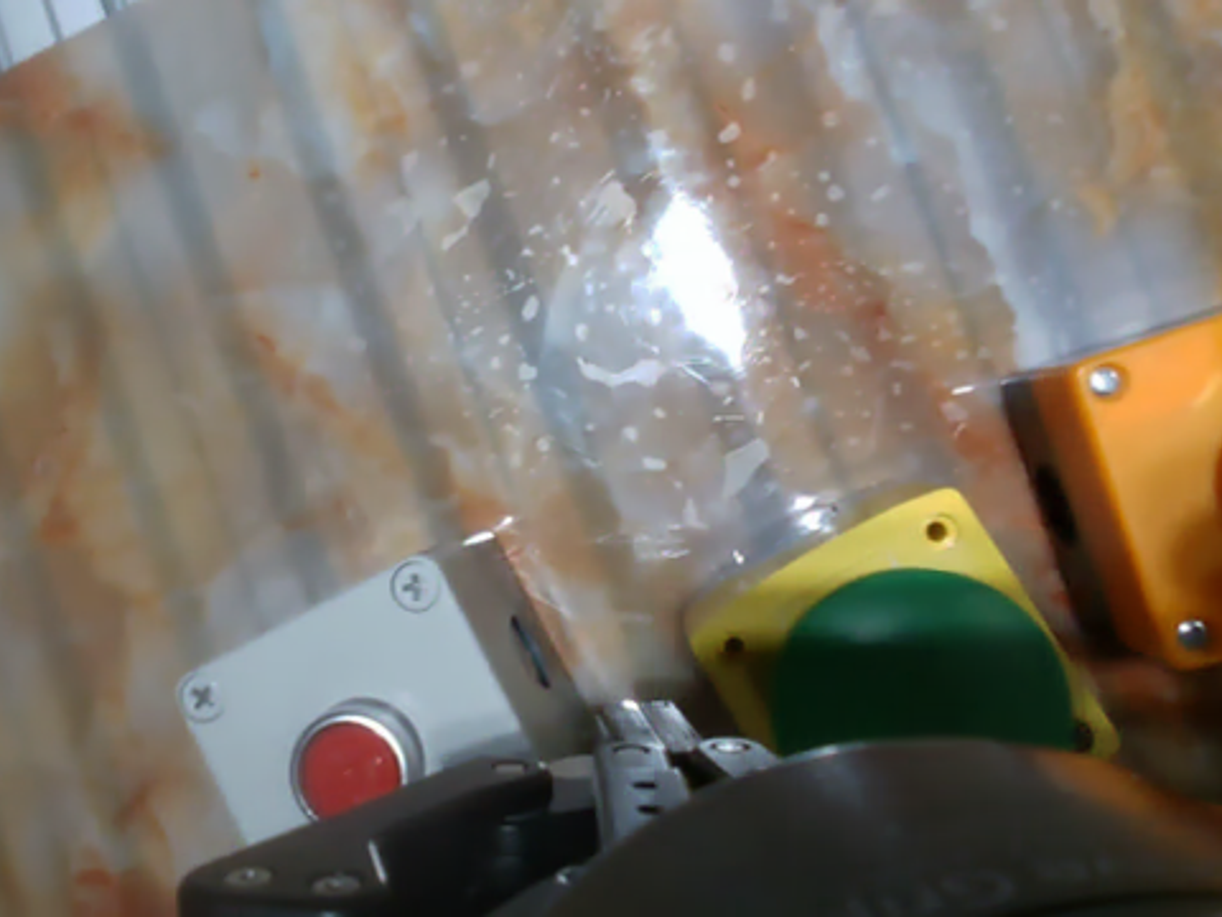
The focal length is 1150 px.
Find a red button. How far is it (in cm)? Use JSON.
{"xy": [347, 767], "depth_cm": 25.6}
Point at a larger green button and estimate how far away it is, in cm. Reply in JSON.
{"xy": [920, 658], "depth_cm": 24.1}
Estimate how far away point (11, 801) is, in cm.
38.2
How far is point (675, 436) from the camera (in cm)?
33.6
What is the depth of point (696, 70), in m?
0.333
